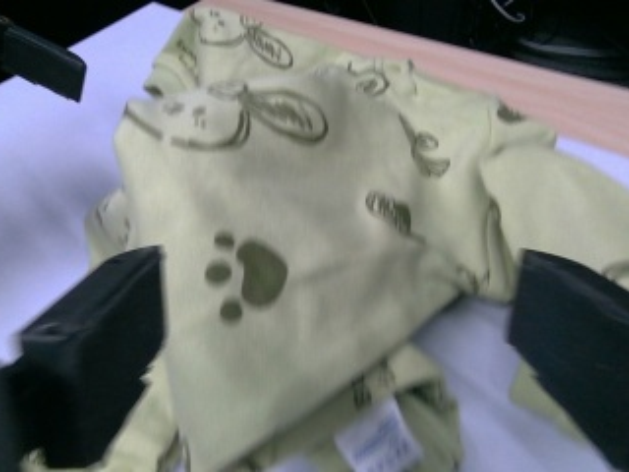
**Question:** how far away is the garment at (321, 246) from the camera in this shot
Use cm. Leave out the unit.
**Answer:** 15.2

**Question:** which one closer to camera, point (480, 286) or point (71, 445)?
**Answer:** point (71, 445)

**Question:** Check if point (234, 412) is closer to camera than point (441, 376). Write 1 for yes and 0 for no.
**Answer:** 1

**Question:** If you measured straight from point (234, 412) to the garment at (321, 246) with a ruler, what would you get? Use cm. Leave out the unit.
**Answer:** 6.1

**Question:** What's nearer the camera in this picture, point (75, 449) or point (468, 451)?
**Answer:** point (75, 449)

